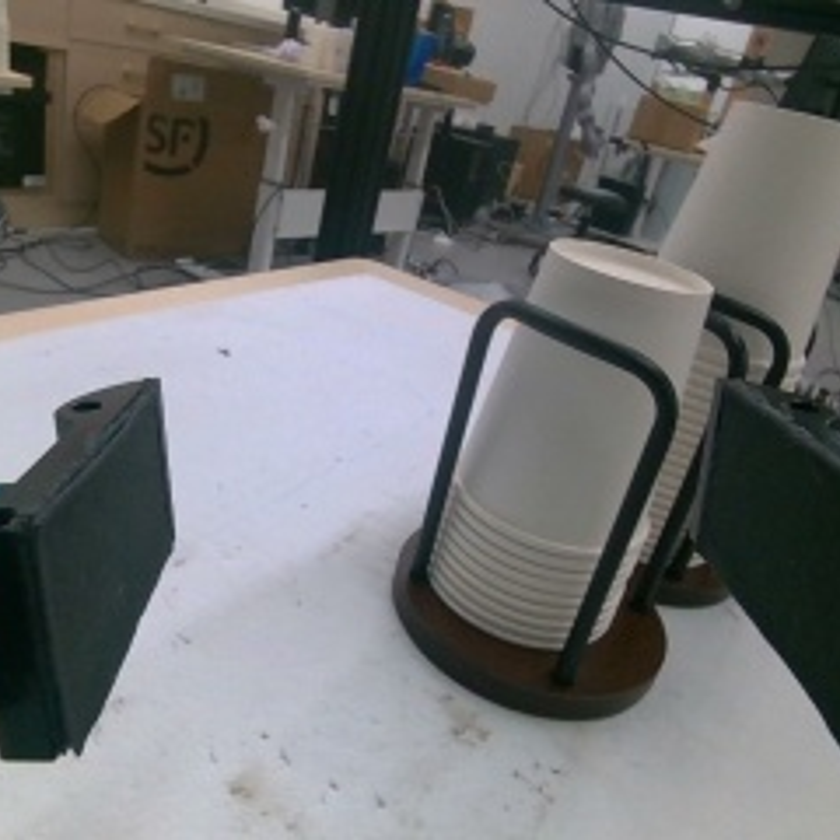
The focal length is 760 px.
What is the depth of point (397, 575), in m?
0.295
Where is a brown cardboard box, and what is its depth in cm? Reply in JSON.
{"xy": [183, 141], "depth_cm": 251.7}
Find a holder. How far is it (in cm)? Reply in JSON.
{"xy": [582, 684], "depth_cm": 26.0}
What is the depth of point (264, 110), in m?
2.619
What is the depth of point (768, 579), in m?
0.091
